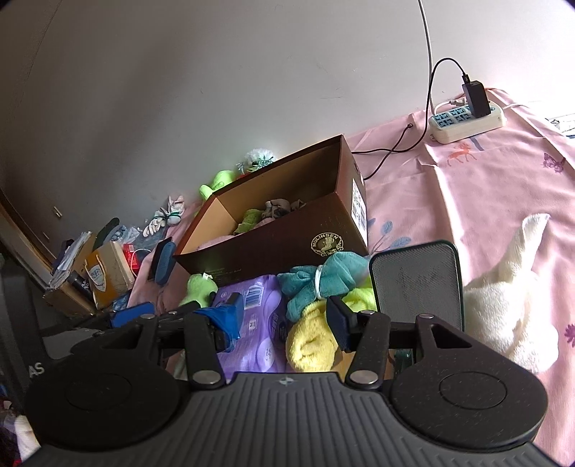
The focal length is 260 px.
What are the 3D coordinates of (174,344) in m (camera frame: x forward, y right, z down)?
(0.083, -0.040, 0.039)

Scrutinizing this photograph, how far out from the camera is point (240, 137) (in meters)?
0.78

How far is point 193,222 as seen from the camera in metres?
0.53

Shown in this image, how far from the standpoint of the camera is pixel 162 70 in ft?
2.15

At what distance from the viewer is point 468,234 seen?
282mm

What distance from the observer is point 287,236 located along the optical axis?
35.2 centimetres

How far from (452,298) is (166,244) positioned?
79.2 cm

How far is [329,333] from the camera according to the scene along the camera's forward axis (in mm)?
264

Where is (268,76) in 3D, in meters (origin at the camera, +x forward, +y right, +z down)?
(0.638, -0.051, -0.426)

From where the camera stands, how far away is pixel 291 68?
61.2 cm

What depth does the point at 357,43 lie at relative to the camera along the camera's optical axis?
1.743 feet

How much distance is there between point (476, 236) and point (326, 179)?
12.25 inches

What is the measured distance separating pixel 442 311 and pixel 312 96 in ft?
2.13

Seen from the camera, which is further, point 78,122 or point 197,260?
point 78,122

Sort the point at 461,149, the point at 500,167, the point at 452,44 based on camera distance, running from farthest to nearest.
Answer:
the point at 452,44 → the point at 461,149 → the point at 500,167

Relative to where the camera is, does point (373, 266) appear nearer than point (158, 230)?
Yes

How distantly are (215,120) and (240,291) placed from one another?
1.987 feet

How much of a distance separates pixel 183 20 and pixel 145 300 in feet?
2.70

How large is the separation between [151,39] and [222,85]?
0.30m

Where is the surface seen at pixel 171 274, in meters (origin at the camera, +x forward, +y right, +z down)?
(0.645, -0.299, 0.105)

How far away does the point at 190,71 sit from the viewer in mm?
653

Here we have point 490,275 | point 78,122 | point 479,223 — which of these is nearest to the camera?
point 490,275

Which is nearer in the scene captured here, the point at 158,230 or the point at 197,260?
the point at 197,260
